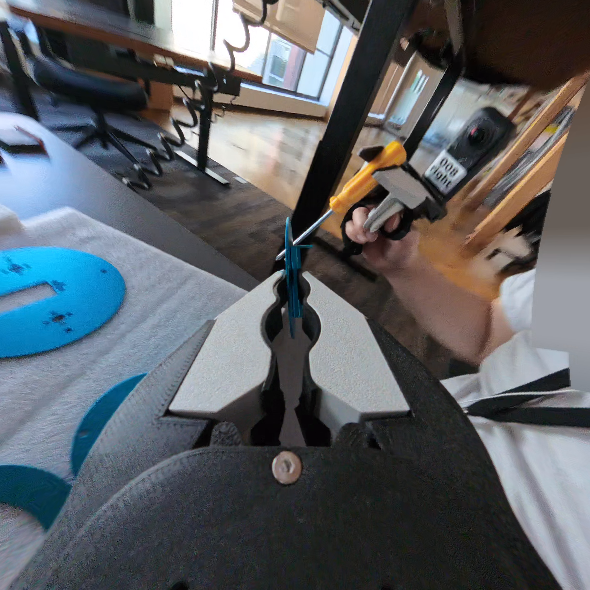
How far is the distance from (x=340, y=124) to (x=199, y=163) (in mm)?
1873

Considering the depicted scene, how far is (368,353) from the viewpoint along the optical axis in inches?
3.18

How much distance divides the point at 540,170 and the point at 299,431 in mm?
3576

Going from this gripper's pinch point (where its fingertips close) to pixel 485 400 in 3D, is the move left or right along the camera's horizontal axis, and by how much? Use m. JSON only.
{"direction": "right", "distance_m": 0.194}

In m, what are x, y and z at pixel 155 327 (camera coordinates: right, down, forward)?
(-0.123, 0.028, 0.218)

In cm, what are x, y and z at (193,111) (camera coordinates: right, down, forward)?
(-72.9, -132.0, 178.2)

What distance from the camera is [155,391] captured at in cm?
6.9

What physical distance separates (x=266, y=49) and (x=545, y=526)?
19.522 feet

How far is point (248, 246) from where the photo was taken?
1.56 meters

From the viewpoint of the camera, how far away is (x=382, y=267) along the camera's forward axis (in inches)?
13.50

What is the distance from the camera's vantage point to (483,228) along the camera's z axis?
2885 mm

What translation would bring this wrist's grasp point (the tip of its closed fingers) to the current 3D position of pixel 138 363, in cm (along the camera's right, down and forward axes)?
(-12.0, 6.7, 3.9)

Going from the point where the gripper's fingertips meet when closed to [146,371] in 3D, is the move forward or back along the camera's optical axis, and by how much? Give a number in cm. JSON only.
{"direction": "forward", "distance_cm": 3.6}

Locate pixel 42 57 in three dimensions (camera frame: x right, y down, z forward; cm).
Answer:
(-132.4, -124.2, 129.7)

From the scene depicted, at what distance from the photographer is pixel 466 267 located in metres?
2.58

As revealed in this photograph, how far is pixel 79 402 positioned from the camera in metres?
0.16

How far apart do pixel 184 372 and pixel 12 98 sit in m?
1.78

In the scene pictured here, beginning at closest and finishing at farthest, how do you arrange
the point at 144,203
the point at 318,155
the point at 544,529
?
the point at 544,529, the point at 144,203, the point at 318,155

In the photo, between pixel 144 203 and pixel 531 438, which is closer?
pixel 531 438

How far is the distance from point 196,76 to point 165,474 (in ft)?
5.91

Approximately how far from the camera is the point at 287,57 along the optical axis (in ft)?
15.29

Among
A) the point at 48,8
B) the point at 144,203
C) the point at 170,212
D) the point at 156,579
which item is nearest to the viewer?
the point at 156,579

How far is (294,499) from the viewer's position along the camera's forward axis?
4.6cm

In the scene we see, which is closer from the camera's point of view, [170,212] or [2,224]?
[2,224]

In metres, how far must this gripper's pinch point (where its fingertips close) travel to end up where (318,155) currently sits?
0.52

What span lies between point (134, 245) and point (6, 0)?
111.4 cm
